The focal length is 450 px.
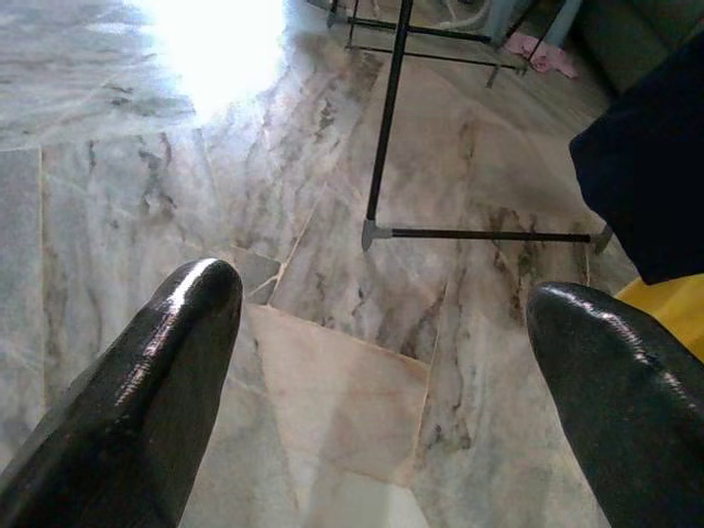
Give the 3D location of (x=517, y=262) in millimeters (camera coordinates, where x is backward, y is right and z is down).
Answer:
(-961, 345, 0)

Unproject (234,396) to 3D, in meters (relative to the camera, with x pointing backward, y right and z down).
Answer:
(-0.690, -0.190, 0.208)

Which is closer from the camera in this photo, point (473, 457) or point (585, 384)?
point (585, 384)

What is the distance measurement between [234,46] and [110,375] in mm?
1279

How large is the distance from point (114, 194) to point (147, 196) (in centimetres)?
5.9

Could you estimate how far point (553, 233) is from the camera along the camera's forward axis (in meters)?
1.019

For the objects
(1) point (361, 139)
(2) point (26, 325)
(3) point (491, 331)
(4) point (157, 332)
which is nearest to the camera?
(4) point (157, 332)

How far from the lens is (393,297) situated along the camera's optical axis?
847mm

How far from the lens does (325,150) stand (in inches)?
40.29

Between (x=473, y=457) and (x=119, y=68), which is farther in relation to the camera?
(x=119, y=68)

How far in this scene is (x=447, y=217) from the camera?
986mm

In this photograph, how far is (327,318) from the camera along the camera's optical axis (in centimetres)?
79.6

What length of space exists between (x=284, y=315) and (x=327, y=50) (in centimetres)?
82.6

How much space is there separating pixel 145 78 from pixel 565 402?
117.5cm

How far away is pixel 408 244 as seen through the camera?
0.921 metres

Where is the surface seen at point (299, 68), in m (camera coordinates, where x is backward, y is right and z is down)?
(-1.171, -0.152, -0.510)

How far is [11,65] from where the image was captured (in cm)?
96.6

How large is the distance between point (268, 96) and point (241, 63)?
138 millimetres

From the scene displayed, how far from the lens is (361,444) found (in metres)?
0.691

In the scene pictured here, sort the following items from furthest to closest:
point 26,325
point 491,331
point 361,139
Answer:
point 361,139 > point 491,331 > point 26,325

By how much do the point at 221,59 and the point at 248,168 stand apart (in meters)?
0.380

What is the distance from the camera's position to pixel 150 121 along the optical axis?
961 mm

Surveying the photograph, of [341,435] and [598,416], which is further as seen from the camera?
[341,435]
